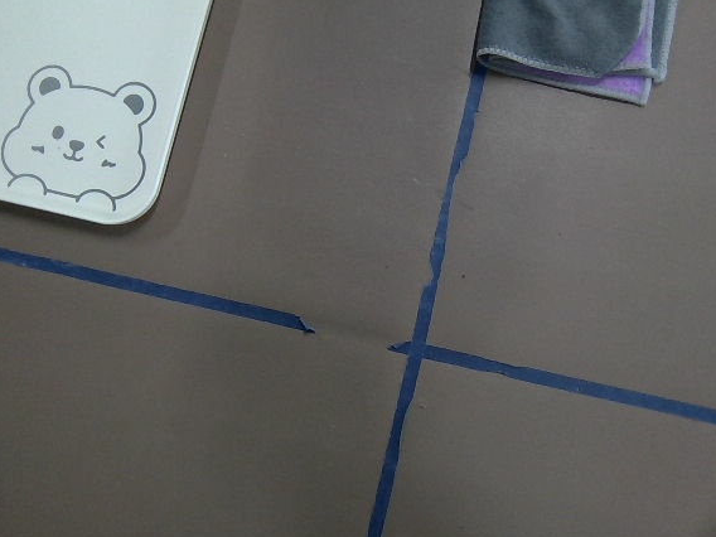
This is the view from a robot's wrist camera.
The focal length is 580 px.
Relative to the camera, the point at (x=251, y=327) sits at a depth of 417 mm.
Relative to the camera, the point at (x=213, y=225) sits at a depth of 429 mm.
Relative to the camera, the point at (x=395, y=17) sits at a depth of 438 mm.
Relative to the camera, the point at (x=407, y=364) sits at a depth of 405 mm.
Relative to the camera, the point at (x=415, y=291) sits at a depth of 411 mm.
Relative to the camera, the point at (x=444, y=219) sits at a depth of 415 mm.
